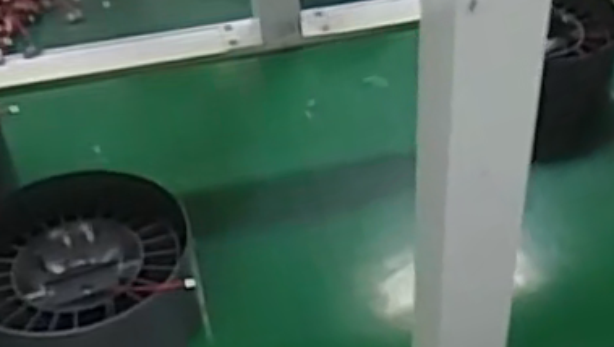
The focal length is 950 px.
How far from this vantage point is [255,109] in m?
0.84

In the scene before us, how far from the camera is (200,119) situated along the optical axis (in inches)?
32.96

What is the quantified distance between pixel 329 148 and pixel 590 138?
213mm

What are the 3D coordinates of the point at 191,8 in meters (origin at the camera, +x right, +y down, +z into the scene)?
(-0.132, -0.191, 1.135)

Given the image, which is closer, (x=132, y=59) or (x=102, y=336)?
(x=102, y=336)

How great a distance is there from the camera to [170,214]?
63.1 centimetres

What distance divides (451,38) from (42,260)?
369 millimetres

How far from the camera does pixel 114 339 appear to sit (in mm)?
610

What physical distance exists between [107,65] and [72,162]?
0.15 m

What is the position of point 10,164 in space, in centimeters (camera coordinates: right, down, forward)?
(-22.7, -0.6, 75.9)

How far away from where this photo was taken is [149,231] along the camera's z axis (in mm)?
635

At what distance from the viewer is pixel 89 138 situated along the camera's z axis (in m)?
0.81

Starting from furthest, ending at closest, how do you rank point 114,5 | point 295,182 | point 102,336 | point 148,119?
point 114,5 → point 148,119 → point 295,182 → point 102,336

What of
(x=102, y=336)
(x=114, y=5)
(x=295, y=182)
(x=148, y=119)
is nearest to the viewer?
(x=102, y=336)

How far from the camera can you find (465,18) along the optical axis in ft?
1.14

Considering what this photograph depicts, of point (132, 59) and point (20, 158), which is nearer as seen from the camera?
point (20, 158)

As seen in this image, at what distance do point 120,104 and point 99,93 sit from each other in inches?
1.15

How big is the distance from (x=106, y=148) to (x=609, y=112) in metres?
0.42

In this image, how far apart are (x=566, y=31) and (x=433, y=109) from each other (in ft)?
1.49

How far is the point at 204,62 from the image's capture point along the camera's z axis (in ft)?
3.01

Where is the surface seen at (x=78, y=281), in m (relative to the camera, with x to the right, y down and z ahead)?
(-0.147, 0.070, 0.630)

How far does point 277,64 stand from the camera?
0.90 m

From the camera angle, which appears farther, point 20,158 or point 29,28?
point 29,28
